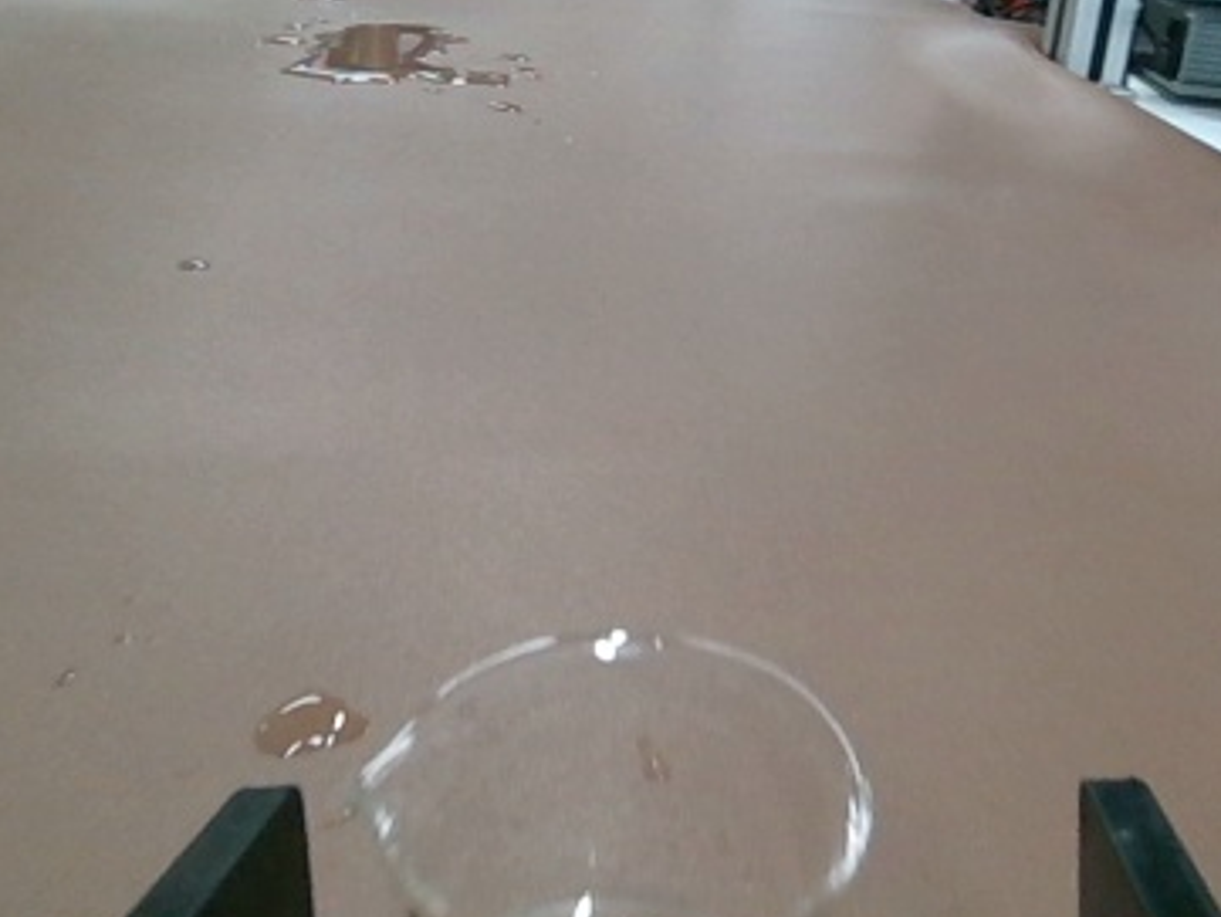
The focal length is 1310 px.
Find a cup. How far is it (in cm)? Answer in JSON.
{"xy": [624, 820], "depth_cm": 21.0}
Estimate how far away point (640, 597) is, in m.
0.27
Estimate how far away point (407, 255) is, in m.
0.43
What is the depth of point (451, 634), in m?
0.25
